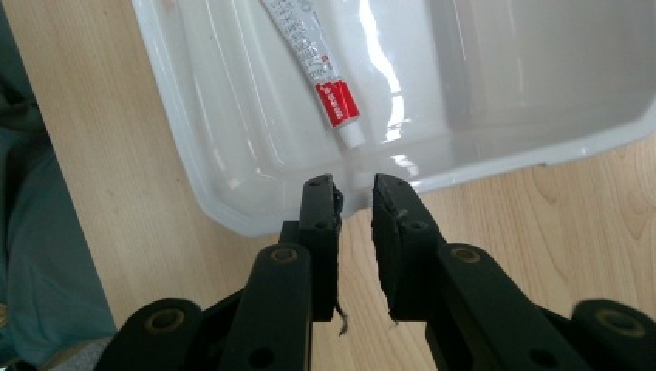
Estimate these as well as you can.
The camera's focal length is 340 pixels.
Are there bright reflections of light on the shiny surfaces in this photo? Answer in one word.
Yes

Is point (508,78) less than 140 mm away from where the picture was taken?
no

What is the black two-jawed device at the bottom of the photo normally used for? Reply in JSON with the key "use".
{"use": "gripping and picking up objects"}

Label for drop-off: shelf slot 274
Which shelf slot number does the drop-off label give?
Slot 274

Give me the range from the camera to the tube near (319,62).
around 230 mm

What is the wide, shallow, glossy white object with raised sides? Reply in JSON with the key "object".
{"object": "plastic tray"}

